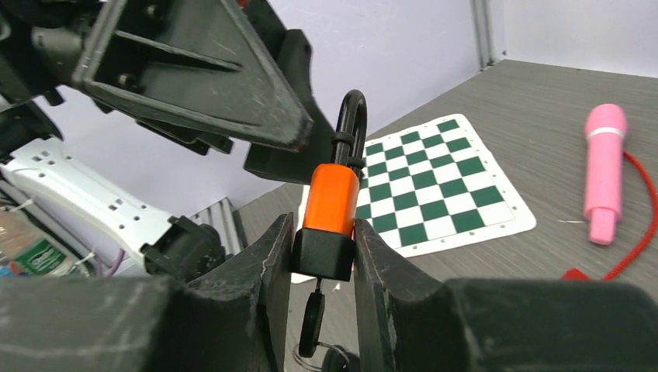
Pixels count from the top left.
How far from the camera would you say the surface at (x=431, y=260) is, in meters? The surface at (x=431, y=260) sits about 0.422 meters away.
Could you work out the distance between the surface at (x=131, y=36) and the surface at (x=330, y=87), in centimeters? Looks like 64.7 centimeters.
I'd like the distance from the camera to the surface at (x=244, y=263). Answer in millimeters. Estimated at 91 millimeters.
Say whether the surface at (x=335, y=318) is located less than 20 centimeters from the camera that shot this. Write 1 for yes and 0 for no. 0
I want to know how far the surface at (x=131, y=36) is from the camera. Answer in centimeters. It's about 12.0 centimeters away.
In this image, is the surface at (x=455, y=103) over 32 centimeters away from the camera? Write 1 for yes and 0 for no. 1
